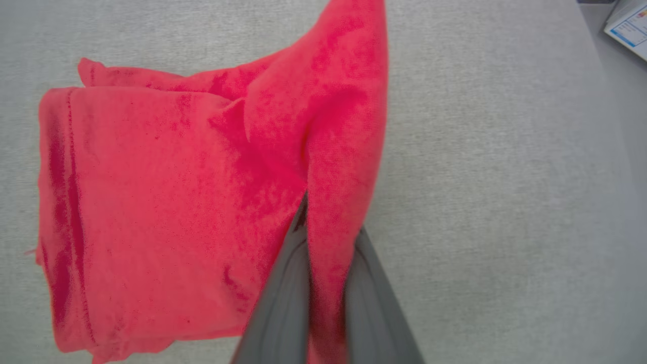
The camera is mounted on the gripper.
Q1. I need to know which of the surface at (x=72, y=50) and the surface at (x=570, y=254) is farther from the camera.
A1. Looks like the surface at (x=72, y=50).

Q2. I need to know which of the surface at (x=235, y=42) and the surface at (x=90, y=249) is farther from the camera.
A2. Looks like the surface at (x=235, y=42).

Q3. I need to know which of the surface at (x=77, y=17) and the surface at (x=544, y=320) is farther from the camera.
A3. Looks like the surface at (x=77, y=17).

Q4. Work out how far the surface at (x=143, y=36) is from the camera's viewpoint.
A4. Estimated at 18.7 cm.

